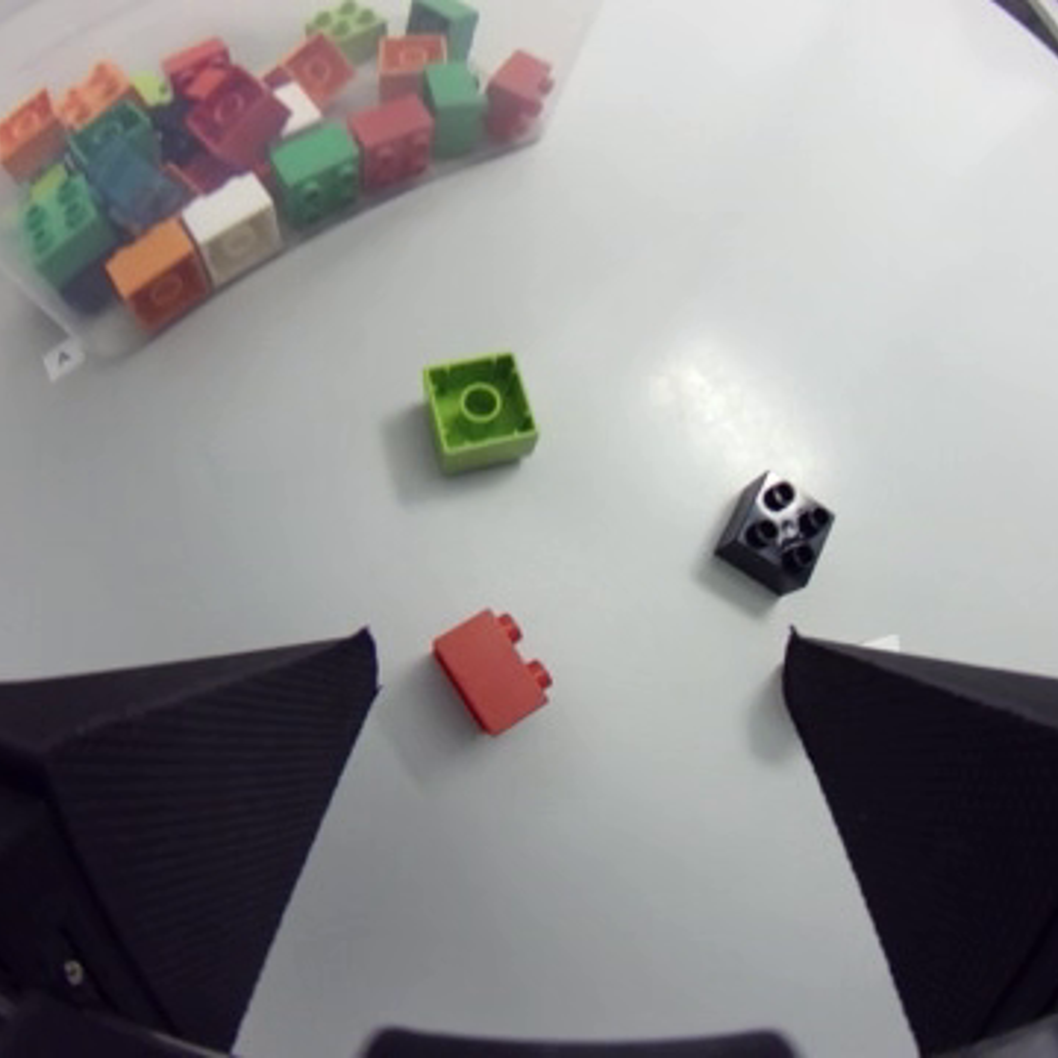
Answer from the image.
Q: What is the true 3D distance from the red plastic duplo brick at pixel (498, 680) to the green brick at pixel (483, 427), in centimeters? Reply in plain English.
A: My estimate is 8.2 cm.
Q: Tell me how wide the green brick at pixel (483, 427) is. (in centimeters) Reply in plain English.
A: roughly 3.2 cm
Q: distance from camera to the green brick at pixel (483, 427), in centimeters? Reply in plain English.
A: Its depth is about 21.5 cm.
